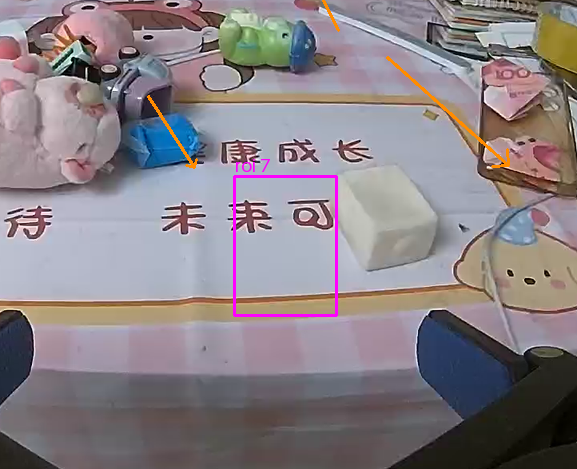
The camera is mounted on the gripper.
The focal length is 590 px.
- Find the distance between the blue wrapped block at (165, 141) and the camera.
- roughly 358 millimetres
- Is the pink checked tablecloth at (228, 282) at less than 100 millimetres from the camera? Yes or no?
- no
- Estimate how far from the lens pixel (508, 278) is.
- roughly 327 millimetres
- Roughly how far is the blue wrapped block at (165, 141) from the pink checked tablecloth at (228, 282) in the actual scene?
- roughly 107 millimetres
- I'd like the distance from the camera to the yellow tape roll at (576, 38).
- roughly 493 millimetres
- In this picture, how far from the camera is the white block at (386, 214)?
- roughly 311 millimetres
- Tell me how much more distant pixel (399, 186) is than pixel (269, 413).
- roughly 60 millimetres
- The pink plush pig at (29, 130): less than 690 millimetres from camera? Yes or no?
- yes
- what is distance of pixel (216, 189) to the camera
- roughly 357 millimetres
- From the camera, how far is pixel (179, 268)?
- roughly 307 millimetres
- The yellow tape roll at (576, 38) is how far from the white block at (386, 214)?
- roughly 332 millimetres
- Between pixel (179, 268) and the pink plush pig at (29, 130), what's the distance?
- roughly 112 millimetres
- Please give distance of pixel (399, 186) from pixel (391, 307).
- roughly 71 millimetres
